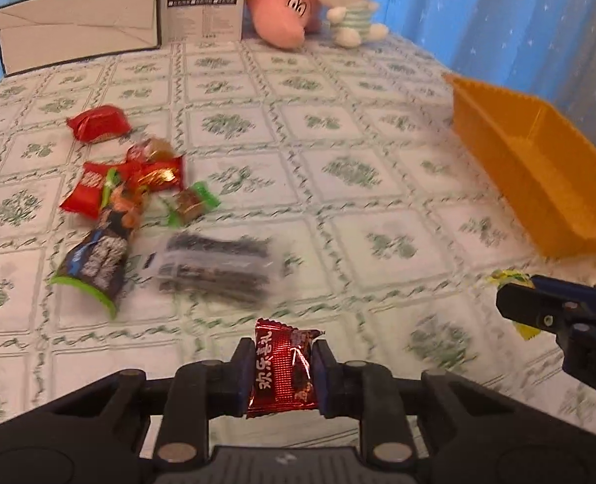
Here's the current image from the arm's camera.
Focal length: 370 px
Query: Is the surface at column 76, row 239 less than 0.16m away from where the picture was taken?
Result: no
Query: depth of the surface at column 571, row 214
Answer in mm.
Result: around 366mm
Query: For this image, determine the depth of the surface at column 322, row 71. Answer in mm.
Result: around 484mm
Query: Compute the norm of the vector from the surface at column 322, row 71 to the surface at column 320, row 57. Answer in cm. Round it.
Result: around 6cm
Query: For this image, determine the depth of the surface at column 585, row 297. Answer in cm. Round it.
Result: around 15cm
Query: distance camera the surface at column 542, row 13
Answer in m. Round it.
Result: around 0.71m
